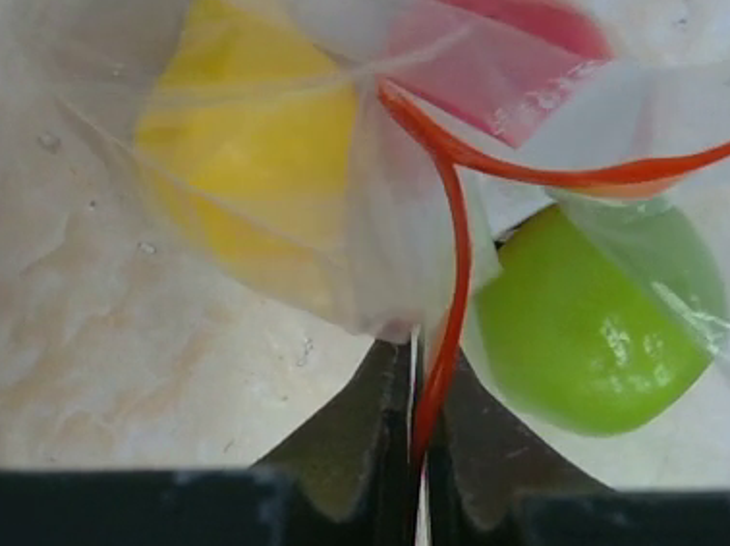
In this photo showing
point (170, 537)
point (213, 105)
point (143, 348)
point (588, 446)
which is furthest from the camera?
point (588, 446)

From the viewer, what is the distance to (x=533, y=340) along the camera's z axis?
0.230 metres

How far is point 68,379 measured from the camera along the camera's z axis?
0.897ft

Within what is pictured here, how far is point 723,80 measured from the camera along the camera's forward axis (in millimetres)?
298

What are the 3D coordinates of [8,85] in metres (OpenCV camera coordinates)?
(-0.116, -0.061, 0.251)

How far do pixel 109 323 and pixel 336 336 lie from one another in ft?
0.267

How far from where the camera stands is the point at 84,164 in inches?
10.25

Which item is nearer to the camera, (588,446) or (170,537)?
(170,537)

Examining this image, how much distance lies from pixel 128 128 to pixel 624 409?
18.6cm

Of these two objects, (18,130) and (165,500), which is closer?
(165,500)

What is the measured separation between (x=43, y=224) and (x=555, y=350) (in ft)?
0.573

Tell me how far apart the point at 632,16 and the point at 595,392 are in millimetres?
154

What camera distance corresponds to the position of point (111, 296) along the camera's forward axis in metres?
0.271

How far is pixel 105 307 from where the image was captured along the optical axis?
0.889 feet

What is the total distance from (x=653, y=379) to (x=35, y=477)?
0.213 metres

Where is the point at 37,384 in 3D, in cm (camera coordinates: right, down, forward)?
(-11.4, 3.9, 27.2)

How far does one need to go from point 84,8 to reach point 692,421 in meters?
0.293

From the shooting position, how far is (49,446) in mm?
277

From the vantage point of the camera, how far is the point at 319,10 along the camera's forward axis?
0.262 meters

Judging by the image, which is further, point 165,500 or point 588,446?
point 588,446

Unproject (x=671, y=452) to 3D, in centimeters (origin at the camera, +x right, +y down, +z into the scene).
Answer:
(13.6, 8.0, 32.9)

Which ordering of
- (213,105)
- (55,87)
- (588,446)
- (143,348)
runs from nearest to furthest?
1. (213,105)
2. (55,87)
3. (143,348)
4. (588,446)

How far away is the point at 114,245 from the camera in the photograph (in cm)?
26.8
